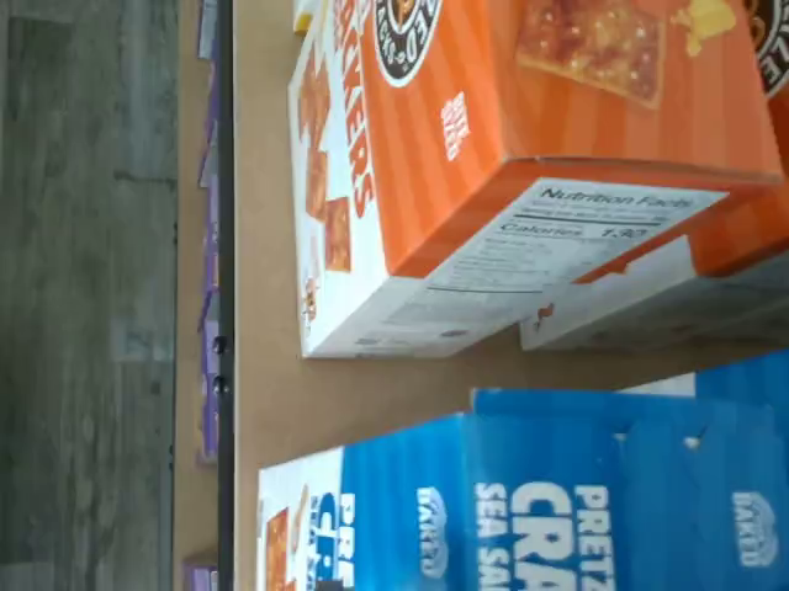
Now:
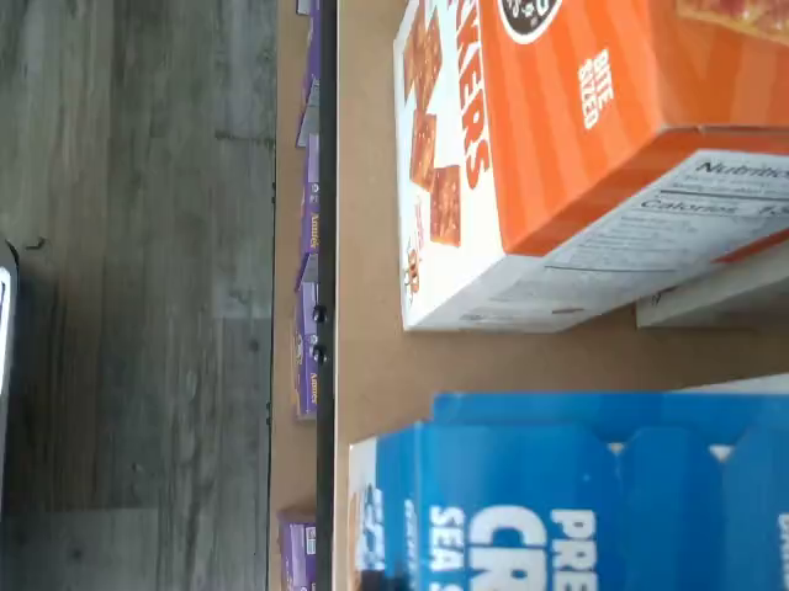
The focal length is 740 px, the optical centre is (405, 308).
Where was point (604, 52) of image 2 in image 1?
[460, 95]
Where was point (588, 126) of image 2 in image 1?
[450, 158]
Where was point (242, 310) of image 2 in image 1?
[142, 353]
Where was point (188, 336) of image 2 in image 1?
[84, 381]
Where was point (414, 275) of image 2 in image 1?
[311, 303]
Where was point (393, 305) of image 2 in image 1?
[293, 336]
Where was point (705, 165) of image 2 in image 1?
[548, 191]
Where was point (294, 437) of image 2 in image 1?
[198, 481]
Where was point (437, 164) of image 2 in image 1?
[328, 197]
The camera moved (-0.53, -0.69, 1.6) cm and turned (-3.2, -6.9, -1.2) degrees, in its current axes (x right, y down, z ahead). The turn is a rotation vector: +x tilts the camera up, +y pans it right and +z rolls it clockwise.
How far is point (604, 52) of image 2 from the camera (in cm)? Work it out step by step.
Match in image 1: (460, 95)
Lens distortion: small
With the camera's turn undone = (460, 95) rotated by (3.2, 6.9, 1.2) degrees = (558, 48)
Shift in x = 558 − 604 = -46 px
Pixels from centre = 558 − 405 = 153 px
Depth = (focal length × move right − pixels from centre × move ahead) ÷ shift = (740 × (-0.53) − 153 × 1.6) ÷ (-46) = (-392.2 − 244.8) ÷ (-46) = -637 ÷ (-46) = 13.8 cm
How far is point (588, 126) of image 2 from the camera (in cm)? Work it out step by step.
Match in image 1: (450, 158)
Lens distortion: small
With the camera's turn undone = (450, 158) rotated by (3.2, 6.9, 1.2) degrees = (545, 114)
Shift in x = 545 − 588 = -43 px
Pixels from centre = 545 − 405 = 140 px
Depth = (focal length × move right − pixels from centre × move ahead) ÷ shift = (740 × (-0.53) − 140 × 1.6) ÷ (-43) = (-392.2 − 224) ÷ (-43) = -616.2 ÷ (-43) = 14.3 cm
